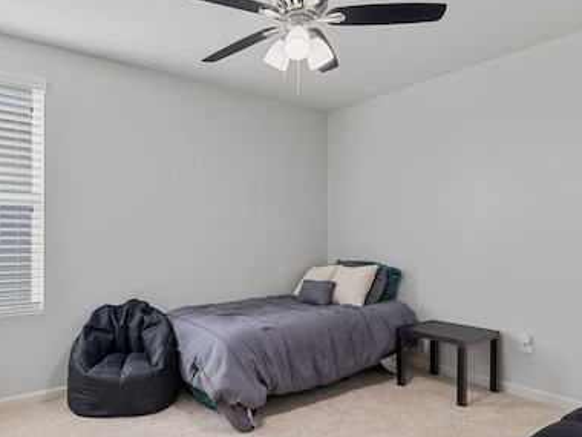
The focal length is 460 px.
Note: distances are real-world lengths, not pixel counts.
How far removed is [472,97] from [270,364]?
2618mm

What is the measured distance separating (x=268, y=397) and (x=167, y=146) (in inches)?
85.4

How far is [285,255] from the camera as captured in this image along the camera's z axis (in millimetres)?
4664

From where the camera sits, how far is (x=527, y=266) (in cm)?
353

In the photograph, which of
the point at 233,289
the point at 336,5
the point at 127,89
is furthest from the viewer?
the point at 233,289

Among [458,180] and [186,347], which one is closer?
[186,347]

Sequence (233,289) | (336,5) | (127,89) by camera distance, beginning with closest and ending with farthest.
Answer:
(336,5) < (127,89) < (233,289)

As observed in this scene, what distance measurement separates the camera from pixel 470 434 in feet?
9.24

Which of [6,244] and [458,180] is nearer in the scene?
[6,244]

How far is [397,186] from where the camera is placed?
173 inches

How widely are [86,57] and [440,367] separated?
3.80 meters

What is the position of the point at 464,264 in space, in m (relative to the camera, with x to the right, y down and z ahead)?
(1.39, 0.38, 3.89)

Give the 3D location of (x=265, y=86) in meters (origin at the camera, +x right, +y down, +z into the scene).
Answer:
(-0.25, -1.18, 4.21)

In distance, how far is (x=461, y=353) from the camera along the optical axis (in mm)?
3289

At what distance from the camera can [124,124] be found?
3.55 meters

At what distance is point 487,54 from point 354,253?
6.85 ft

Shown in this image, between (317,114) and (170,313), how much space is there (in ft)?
8.72

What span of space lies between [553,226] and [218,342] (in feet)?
8.04

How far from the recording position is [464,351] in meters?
3.29

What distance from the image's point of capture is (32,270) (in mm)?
3066

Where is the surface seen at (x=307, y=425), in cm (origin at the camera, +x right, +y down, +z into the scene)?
(9, 131, 287)

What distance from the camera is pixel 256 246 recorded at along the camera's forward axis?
14.5 feet

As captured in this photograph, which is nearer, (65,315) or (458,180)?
(65,315)
